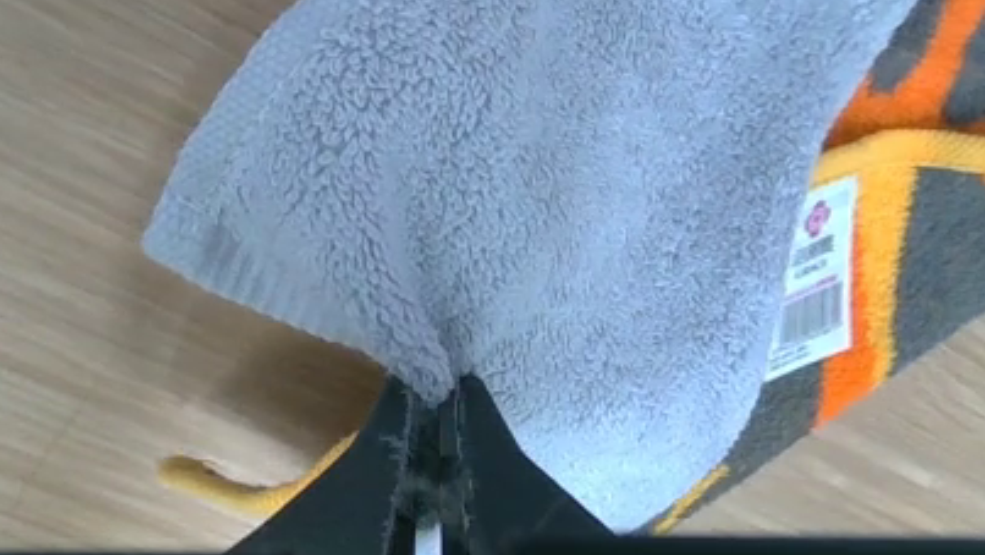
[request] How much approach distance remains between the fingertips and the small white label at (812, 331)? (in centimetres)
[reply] 5.2 cm
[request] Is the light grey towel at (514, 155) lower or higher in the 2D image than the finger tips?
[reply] higher
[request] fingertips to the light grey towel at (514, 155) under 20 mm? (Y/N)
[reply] N
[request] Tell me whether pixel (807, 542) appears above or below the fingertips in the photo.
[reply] below
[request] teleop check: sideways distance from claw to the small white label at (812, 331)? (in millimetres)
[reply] 88 mm to the right
